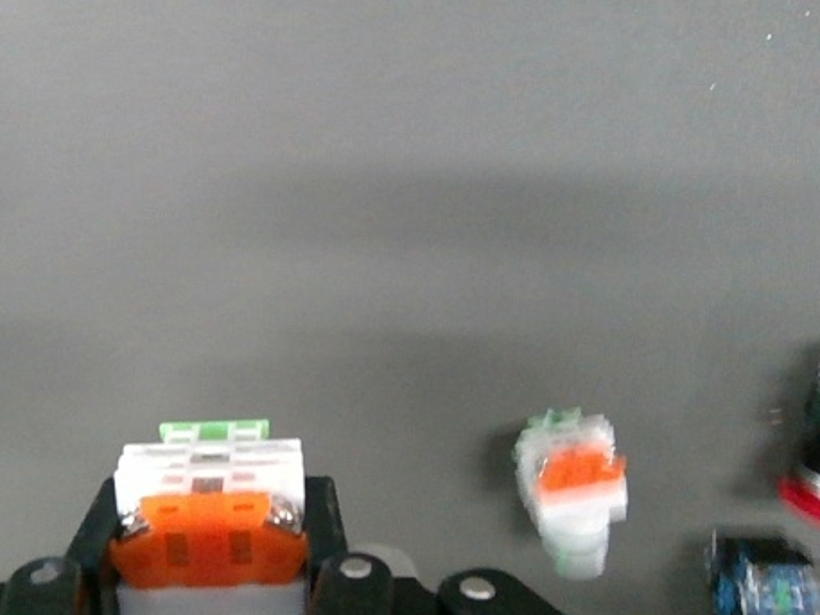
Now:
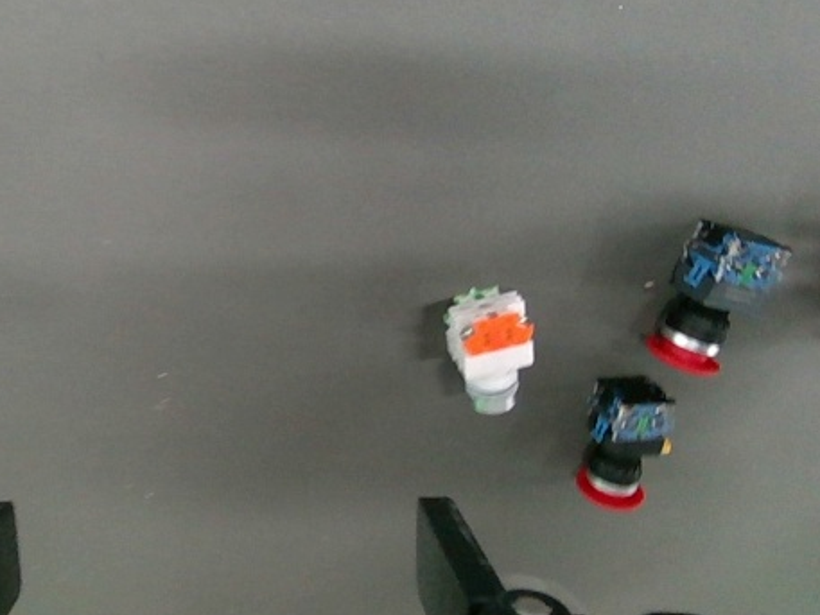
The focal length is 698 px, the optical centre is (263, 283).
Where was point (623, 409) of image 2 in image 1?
[753, 573]
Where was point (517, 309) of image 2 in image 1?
[604, 436]
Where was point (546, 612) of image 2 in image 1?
on the gripper
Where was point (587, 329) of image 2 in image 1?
[698, 467]
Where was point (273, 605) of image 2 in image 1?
out of view
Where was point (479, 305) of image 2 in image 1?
[557, 430]
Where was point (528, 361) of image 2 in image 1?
[621, 505]
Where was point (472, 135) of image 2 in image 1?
[541, 232]
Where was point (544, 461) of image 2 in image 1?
out of view
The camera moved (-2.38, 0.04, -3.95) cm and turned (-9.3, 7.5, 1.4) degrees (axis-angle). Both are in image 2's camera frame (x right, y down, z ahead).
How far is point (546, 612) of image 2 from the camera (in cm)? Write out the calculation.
In image 1: it moves with the camera, so can't triangulate
Depth ≈ 10.3 cm
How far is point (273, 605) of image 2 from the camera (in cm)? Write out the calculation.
In image 1: out of view, so can't triangulate
Depth ≈ 46.7 cm
